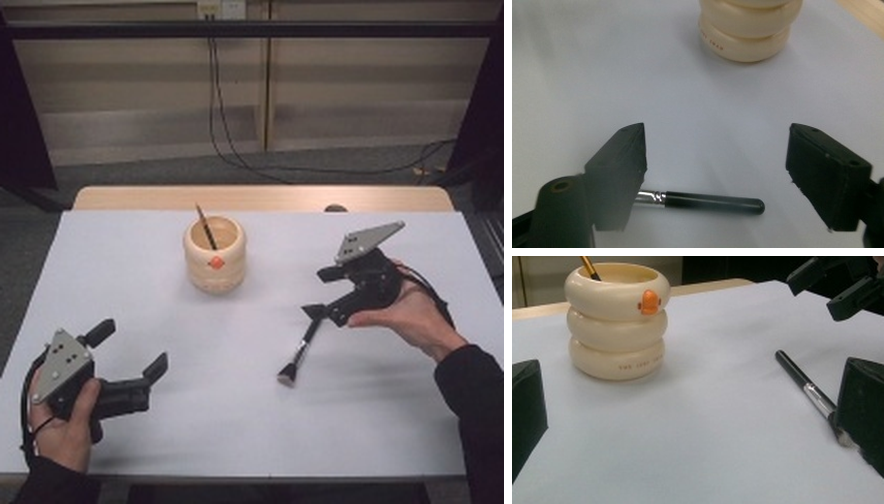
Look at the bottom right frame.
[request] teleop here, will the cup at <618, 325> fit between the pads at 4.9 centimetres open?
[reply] No.
